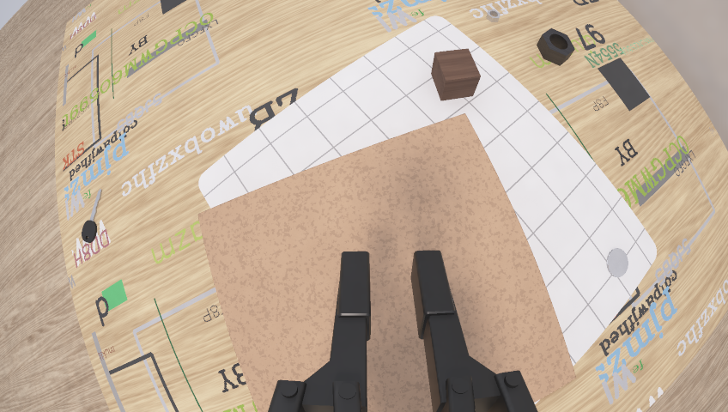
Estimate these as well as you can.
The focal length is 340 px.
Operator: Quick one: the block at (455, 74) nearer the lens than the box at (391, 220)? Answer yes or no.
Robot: No
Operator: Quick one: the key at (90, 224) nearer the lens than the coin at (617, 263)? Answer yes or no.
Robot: No
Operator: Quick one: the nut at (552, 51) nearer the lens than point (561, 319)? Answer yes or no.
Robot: No
